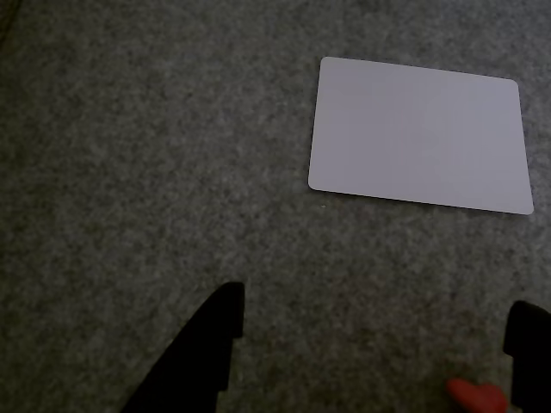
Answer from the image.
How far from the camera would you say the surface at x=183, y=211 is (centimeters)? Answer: 26 cm
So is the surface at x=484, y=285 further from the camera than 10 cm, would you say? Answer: yes
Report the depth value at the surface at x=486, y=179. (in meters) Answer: 0.26 m
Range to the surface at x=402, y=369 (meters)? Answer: 0.22 m
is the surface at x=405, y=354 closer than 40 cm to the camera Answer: yes
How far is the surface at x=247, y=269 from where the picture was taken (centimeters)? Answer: 24 cm
